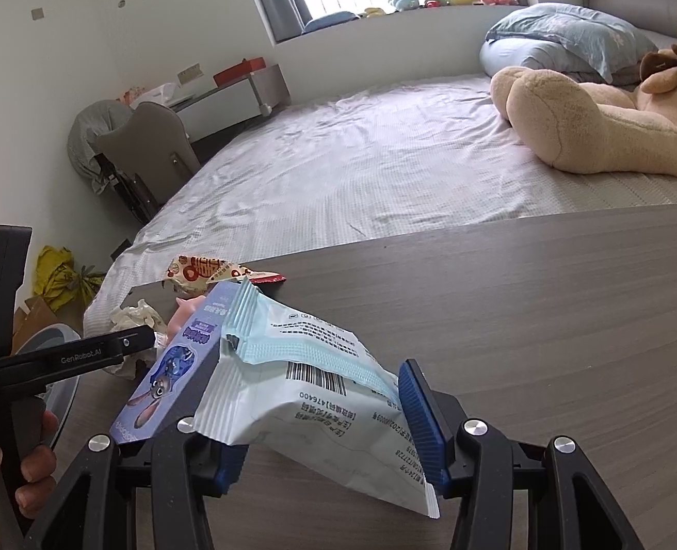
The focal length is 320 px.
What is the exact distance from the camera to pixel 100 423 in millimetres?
198

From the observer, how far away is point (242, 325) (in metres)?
0.100

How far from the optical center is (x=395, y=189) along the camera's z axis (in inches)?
20.77

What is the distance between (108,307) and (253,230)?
1.171 feet

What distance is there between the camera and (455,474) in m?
0.060

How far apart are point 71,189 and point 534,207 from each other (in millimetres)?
1855

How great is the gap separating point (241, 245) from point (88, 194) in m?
1.425

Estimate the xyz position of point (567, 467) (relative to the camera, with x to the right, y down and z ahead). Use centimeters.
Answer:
(5.6, 4.6, 5.1)

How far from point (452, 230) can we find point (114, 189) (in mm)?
1630

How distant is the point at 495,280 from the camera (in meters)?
0.202

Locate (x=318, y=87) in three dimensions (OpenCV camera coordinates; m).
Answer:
(-0.104, -1.001, 1.483)

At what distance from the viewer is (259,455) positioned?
0.156m

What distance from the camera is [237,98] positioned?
117.8cm

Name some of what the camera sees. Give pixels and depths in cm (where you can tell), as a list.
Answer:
- grey table [564, 301]: 16.9 cm
- large plush bear [642, 111]
- blue pillow [564, 38]

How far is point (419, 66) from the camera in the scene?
4.363 ft

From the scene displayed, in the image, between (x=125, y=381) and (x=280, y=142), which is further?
(x=280, y=142)

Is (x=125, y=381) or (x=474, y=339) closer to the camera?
(x=474, y=339)
